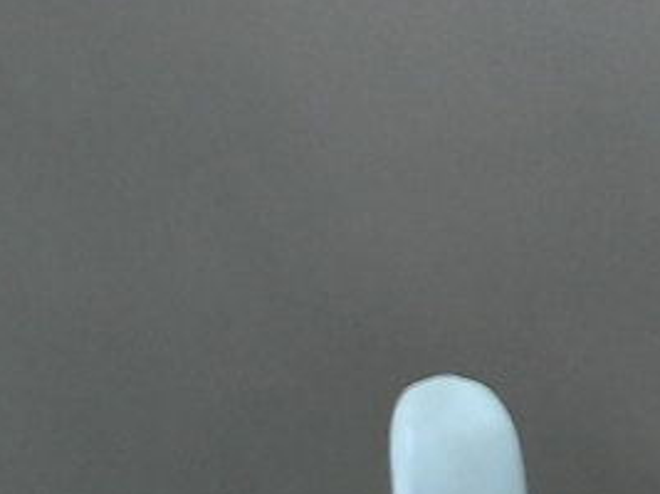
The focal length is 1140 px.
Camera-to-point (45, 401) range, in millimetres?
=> 310 mm.
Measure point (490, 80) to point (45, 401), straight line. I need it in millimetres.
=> 145 mm.
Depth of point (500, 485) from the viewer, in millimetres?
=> 141 mm.
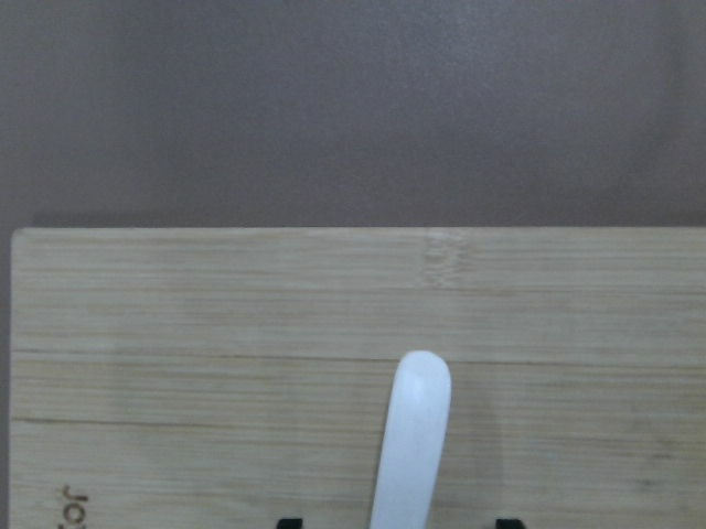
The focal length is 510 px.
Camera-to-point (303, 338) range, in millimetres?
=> 162 mm.
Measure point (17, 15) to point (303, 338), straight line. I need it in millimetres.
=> 160 mm.
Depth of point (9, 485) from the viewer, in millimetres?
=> 169 mm.
